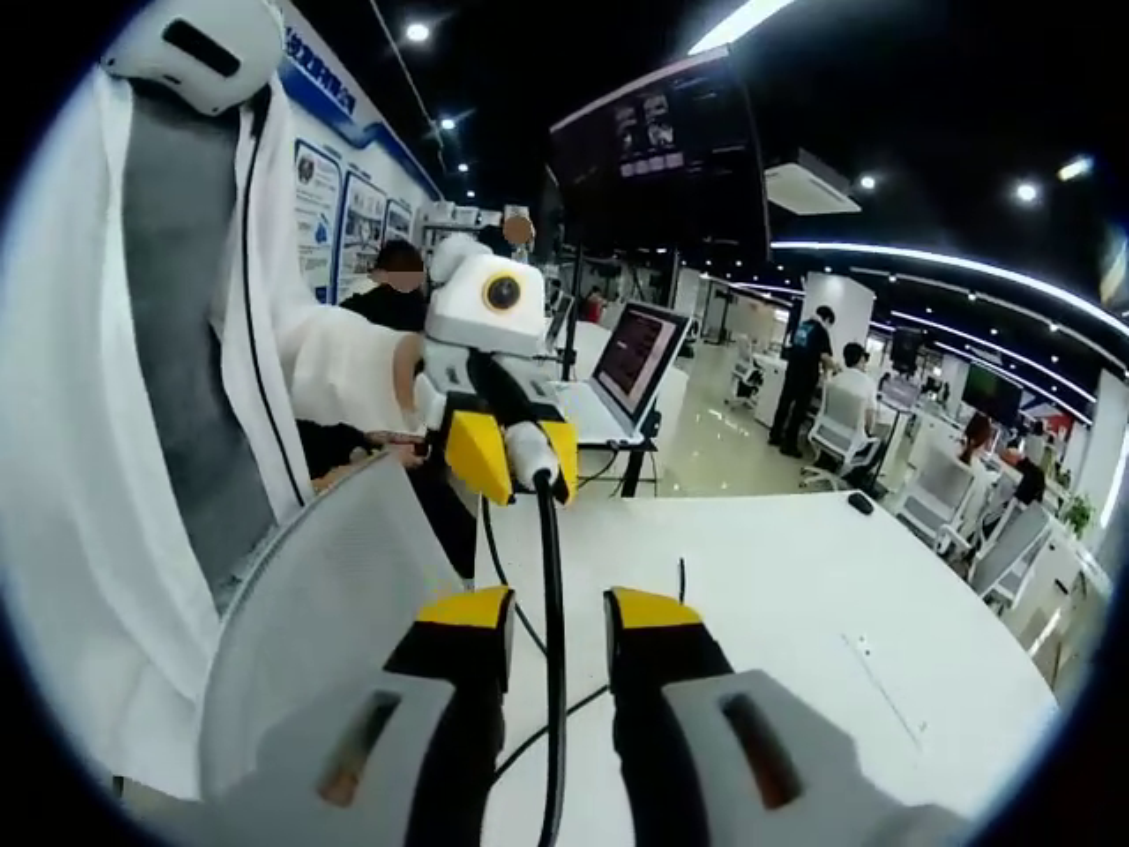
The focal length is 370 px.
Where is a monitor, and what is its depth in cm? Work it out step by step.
Pixel: (648, 336)
Edges: (616, 403), (660, 309)
Size in pixels = sqrt((660 - 616)**2 + (403 - 309)**2) = 104 px
Physical size ~ 22.0 cm
Distance from the camera = focal length * physical size / size in pixels = 370 * 22.0 / 104 = 78.3 cm
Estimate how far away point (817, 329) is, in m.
2.935
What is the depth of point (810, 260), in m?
4.590
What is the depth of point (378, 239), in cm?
262.9
